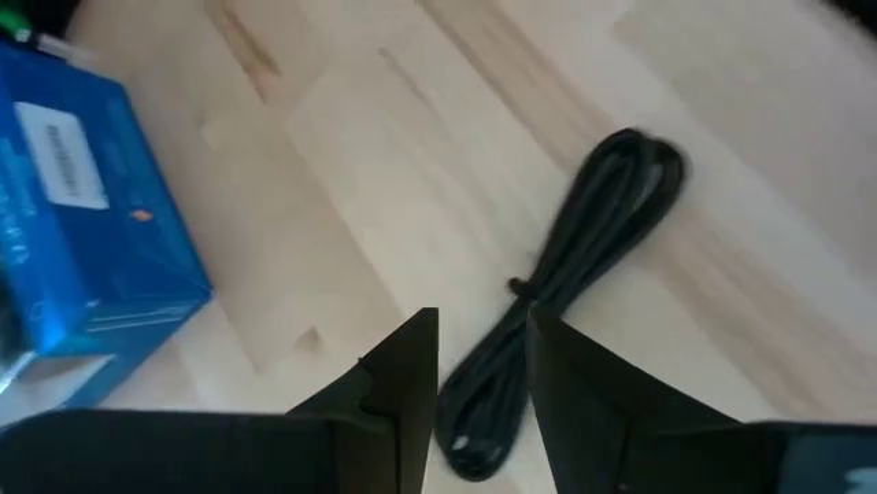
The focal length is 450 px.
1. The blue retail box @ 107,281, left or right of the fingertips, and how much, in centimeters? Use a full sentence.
The lateral offset of the blue retail box @ 107,281 from the gripper fingertips is 17.3 centimeters to the left.
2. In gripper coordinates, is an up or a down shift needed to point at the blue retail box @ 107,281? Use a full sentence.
For pointing at the blue retail box @ 107,281, the required vertical shift in the end effector's frame is down.
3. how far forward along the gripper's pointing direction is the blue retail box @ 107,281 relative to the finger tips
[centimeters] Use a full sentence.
The forward offset of the blue retail box @ 107,281 from the gripper's fingertips along the gripper's pointing direction is 9.8 centimeters.
